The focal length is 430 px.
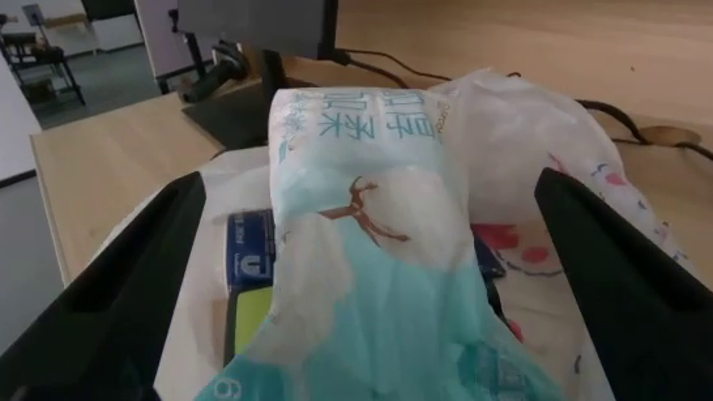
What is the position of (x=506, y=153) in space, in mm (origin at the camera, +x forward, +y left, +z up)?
(270, -93, 29)

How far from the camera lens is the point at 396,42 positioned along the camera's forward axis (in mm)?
629

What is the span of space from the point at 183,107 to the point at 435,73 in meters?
0.411

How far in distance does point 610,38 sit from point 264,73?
414 millimetres

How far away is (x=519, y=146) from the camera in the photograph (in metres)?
0.267

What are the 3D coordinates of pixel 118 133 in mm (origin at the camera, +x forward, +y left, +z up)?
(631, 359, 100)

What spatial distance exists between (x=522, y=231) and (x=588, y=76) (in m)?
0.260

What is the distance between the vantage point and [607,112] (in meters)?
0.418

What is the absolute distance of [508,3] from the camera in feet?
1.576

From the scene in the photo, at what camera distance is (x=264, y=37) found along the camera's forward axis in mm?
463

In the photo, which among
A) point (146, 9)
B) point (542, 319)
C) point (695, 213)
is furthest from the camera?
point (146, 9)

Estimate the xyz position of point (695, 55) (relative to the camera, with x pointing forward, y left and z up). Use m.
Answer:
(0.379, -0.294, 0.126)

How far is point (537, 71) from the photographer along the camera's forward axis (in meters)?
0.491

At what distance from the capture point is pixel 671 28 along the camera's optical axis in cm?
38.4

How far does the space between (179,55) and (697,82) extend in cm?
105.4

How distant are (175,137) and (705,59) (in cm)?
58.3

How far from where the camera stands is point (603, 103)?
0.424 meters

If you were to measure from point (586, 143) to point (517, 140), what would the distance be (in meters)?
0.038

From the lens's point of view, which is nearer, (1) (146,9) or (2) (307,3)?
(2) (307,3)

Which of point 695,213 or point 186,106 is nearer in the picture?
point 695,213

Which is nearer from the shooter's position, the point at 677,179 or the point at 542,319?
the point at 542,319

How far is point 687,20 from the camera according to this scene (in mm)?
373

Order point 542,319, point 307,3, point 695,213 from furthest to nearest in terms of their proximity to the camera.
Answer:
point 307,3 → point 695,213 → point 542,319
